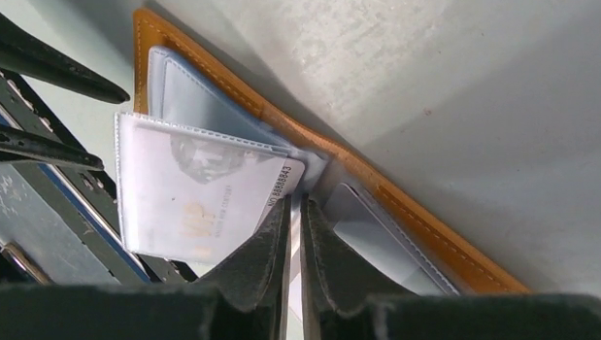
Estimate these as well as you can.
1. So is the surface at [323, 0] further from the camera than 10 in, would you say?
No.
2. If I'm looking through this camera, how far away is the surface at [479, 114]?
0.098 m.
